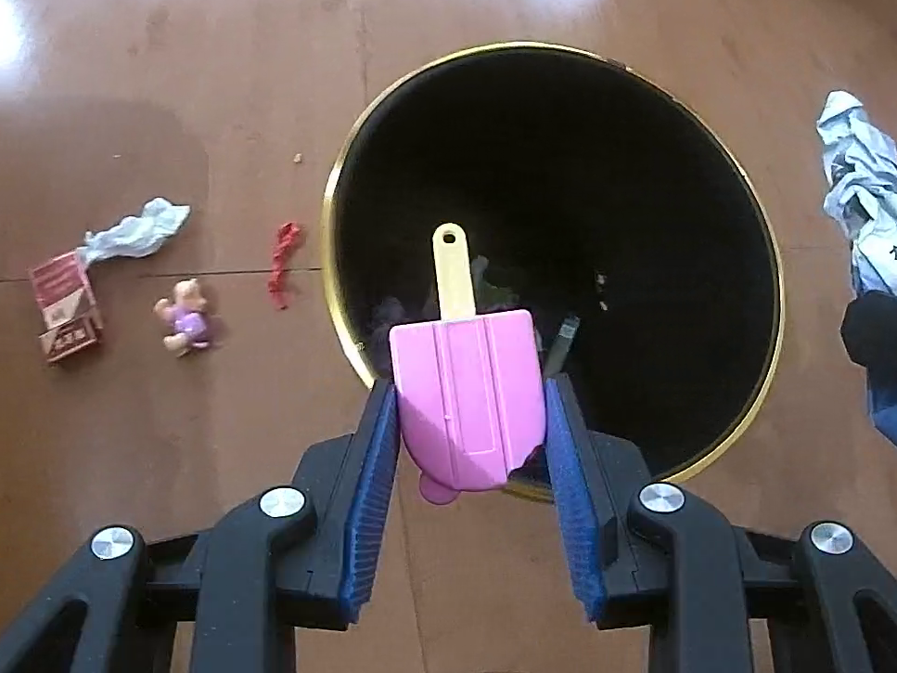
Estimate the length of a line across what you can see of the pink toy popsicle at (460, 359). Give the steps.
Physical size ≈ 3.1 cm
Opposite edges: (392, 371), (537, 347)
Size in the image = √((537 - 392)² + (371 - 347)²) = 147 px
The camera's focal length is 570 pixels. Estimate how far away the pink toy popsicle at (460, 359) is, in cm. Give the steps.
Distance from the camera = focal length · physical size / size in the image = 570 · 3.1 / 147 = 12.0 cm
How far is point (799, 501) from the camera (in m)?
0.488
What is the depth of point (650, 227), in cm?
38.1
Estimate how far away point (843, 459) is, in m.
0.519
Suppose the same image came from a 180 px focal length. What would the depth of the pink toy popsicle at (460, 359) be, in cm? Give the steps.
Distance from the camera = focal length · physical size / size in the image = 180 · 3.1 / 147 = 3.8 cm
